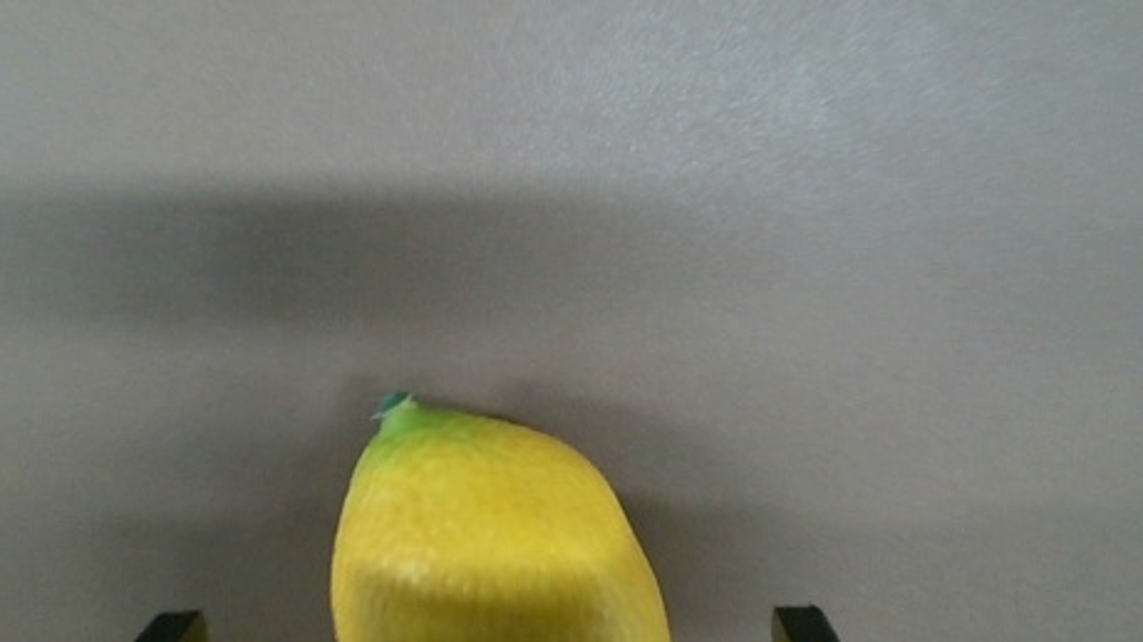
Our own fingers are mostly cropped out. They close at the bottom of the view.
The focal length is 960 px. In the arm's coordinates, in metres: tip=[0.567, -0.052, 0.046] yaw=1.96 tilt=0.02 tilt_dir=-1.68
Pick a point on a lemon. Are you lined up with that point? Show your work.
Lemon: at (504, 628)
Where the gripper would land: (493, 623)
Error right in the image ≈ 0.002 m
Error up in the image ≈ 0.002 m
Image right, in the arm's axes = (cos(yaw), sin(yaw)) = (cos(1.96), sin(1.96)) = (-0.379, 0.925)
Image up, in the arm's axes = (-sin(yaw), cos(yaw)) = (-0.925, -0.379)
Move = error right × image right + error up × image up = 0.002 × (-0.379, 0.925) + 0.002 × (-0.925, -0.379) = (-0.003, 0.001) m
Goal = tip + move = (0.567, -0.052) + (-0.003, 0.001) = (0.564, -0.051) m
Distance to move = √((-0.003)² + 0.001²) = 0.003 m
Lined up (within 0.02 m)? 0.003 < 0.02, so yes
